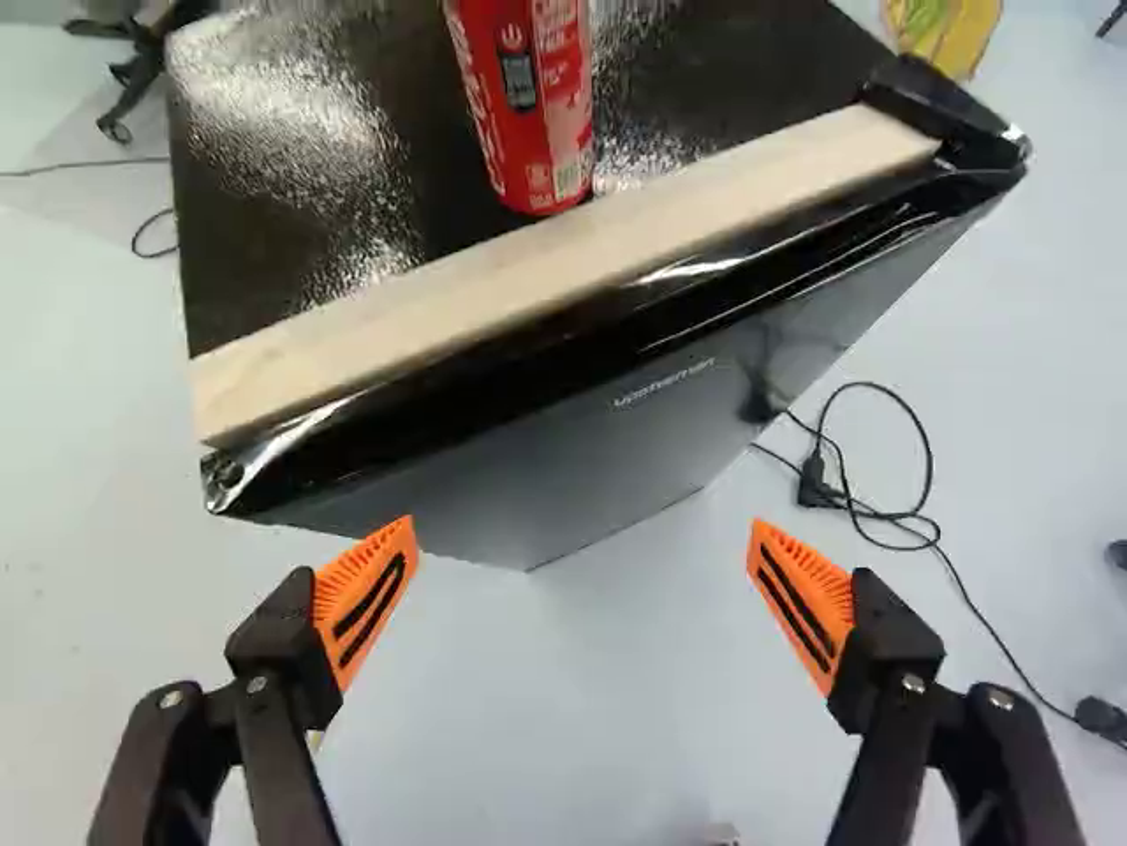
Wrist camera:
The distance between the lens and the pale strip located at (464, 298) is 22.4 centimeters.
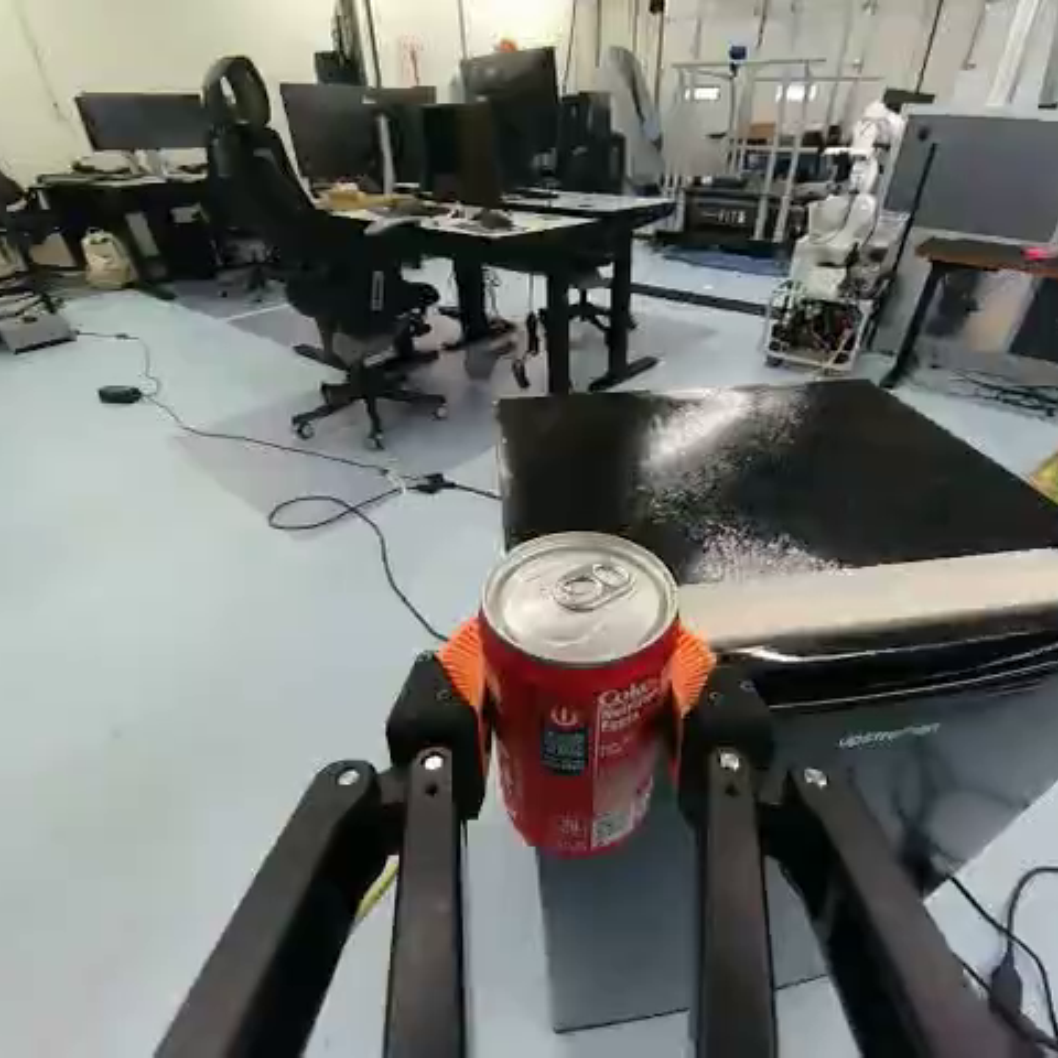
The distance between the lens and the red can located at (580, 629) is 14.5 centimeters.
